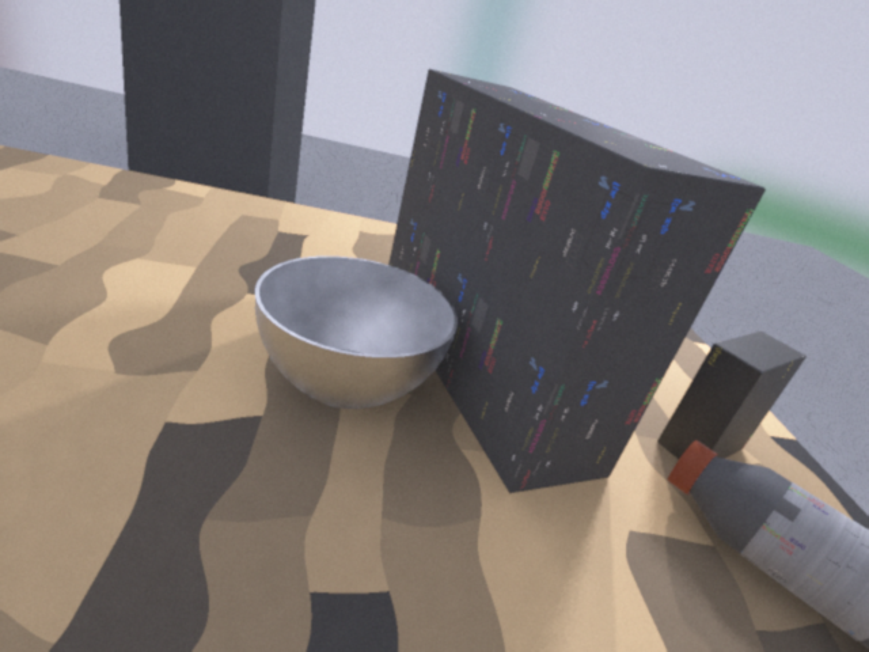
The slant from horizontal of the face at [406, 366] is 85 degrees.
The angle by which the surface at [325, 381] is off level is 72 degrees.
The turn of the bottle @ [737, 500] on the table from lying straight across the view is 47 degrees.
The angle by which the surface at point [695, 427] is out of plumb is 0 degrees.
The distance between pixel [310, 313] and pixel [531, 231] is 17.1 centimetres.
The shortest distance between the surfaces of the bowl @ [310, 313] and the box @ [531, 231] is 0.6 centimetres.
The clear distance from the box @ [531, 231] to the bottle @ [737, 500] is 2.8 centimetres.
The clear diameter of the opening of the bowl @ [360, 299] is 11.9 centimetres.
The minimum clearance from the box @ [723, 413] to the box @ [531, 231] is 6.3 centimetres.
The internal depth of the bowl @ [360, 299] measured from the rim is 5.9 centimetres.
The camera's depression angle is 29 degrees.
